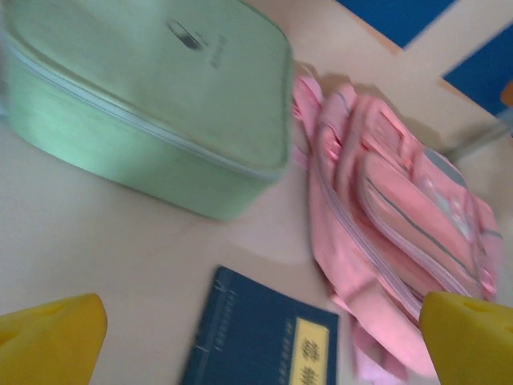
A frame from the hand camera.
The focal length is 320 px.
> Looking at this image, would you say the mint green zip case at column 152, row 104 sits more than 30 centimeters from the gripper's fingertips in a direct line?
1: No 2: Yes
1
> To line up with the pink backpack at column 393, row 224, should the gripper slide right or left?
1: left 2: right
2
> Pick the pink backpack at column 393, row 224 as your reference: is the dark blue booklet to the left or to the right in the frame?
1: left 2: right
1
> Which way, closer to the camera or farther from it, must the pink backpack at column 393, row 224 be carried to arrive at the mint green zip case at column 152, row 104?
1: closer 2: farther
1
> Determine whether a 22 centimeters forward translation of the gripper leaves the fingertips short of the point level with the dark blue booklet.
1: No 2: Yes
1
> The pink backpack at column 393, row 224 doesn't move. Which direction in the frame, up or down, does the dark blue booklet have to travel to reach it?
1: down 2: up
2
